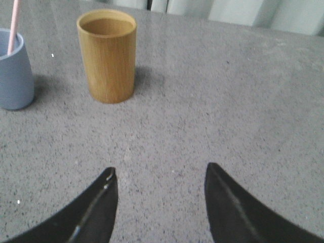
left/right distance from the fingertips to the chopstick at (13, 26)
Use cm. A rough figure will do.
19 to the left
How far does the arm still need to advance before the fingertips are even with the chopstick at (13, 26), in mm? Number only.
243
